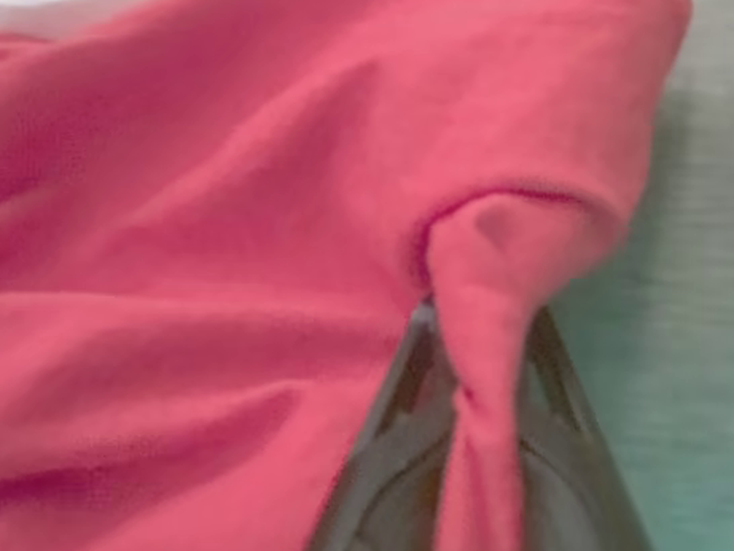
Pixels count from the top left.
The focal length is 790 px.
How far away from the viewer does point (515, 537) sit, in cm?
The depth is 7.0 centimeters.

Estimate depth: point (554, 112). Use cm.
Estimated at 9.7 centimeters.

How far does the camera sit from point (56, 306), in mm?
I'd say 125 millimeters.

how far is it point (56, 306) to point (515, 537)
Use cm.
8.3 centimeters

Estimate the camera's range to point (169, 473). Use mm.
Roughly 115 millimeters from the viewpoint.

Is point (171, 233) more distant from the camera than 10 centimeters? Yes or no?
yes

